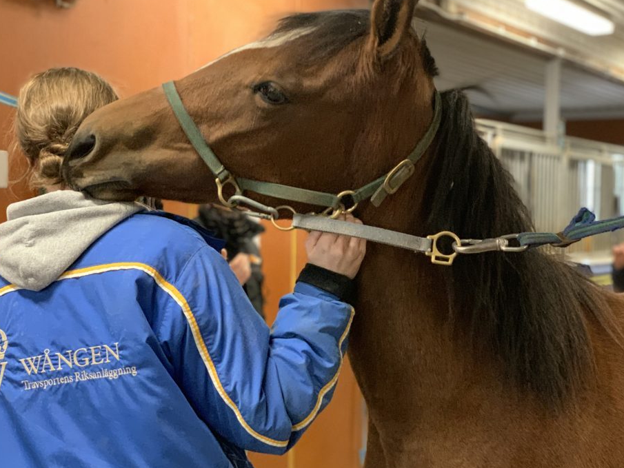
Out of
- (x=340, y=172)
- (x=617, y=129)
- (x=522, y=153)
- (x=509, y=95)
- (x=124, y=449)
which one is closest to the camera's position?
(x=124, y=449)

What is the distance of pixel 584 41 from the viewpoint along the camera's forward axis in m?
6.38

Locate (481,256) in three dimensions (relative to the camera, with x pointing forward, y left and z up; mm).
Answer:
(1201, -276, -37)

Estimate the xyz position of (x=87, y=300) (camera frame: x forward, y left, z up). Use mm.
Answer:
(1004, 310, -92)

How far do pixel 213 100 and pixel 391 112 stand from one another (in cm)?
28

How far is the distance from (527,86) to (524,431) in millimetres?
8588

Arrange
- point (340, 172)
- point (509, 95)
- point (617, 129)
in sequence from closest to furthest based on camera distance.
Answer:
point (340, 172), point (509, 95), point (617, 129)

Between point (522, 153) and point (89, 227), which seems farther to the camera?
point (522, 153)

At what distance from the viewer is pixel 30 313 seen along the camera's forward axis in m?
1.03

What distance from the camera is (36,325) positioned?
1026mm

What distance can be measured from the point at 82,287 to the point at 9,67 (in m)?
1.76

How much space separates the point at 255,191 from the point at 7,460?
53 cm

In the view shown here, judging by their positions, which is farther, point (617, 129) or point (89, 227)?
point (617, 129)

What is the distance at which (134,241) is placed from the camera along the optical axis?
1016 mm

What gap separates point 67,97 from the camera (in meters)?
1.17

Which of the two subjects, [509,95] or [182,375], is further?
[509,95]

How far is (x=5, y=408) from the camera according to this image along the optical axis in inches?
41.2

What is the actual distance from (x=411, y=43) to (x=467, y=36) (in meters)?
4.29

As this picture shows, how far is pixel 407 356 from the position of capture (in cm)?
121

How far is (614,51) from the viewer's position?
687 cm

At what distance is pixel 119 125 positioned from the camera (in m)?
1.09

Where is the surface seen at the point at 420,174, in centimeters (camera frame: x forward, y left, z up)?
(122, -18, 10)

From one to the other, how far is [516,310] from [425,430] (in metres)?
0.25
